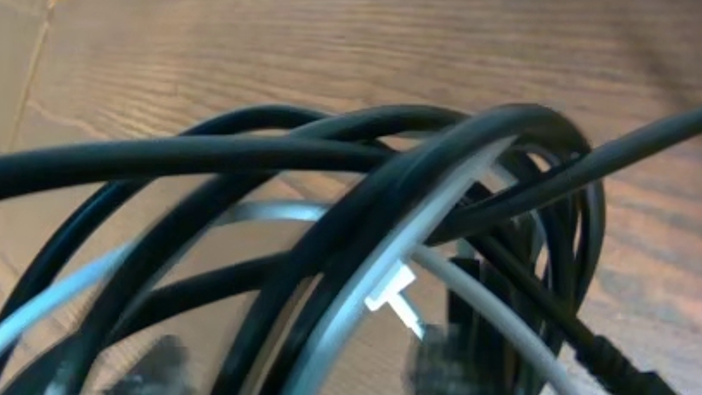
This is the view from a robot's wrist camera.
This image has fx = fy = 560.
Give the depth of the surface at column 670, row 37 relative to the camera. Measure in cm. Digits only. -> 23.9
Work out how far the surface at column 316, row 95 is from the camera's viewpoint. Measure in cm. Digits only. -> 36.1
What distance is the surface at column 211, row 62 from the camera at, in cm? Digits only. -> 44.7
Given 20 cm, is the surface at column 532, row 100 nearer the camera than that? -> Nope
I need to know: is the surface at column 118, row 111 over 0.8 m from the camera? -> Nope
